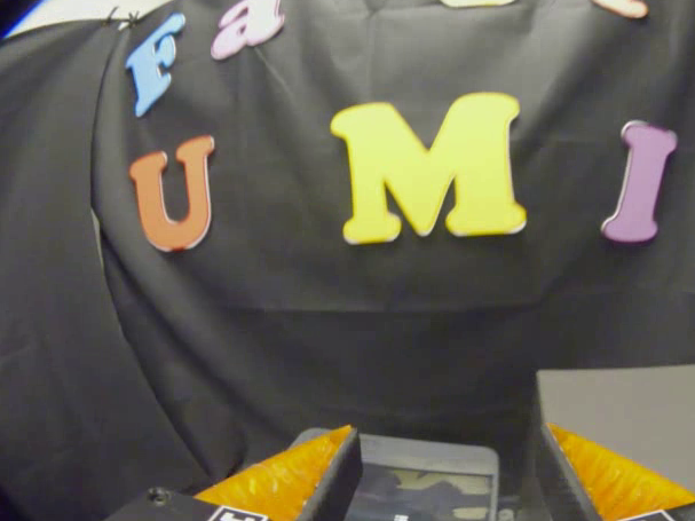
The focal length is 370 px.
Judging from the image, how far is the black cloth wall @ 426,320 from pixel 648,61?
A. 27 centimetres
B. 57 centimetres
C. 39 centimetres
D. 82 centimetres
D
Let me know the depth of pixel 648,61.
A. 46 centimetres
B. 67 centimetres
A
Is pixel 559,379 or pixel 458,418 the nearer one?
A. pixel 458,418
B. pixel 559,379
B
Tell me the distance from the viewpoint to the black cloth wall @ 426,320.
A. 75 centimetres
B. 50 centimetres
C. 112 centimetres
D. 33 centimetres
A
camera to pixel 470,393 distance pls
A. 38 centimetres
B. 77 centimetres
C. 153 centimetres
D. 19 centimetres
B
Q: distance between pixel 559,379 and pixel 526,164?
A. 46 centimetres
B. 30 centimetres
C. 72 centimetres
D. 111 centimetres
A
